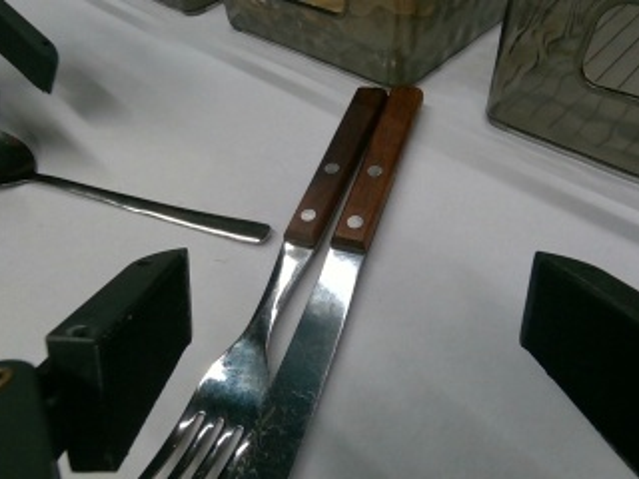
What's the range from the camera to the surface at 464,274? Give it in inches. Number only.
5.9

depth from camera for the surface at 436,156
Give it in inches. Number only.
7.5

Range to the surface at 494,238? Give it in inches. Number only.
6.3

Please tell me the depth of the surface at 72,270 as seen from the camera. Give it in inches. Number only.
6.7

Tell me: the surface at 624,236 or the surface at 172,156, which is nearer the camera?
surface at 624,236

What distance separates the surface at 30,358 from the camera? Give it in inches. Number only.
5.7

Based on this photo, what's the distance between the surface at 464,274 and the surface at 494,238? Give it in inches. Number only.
0.8

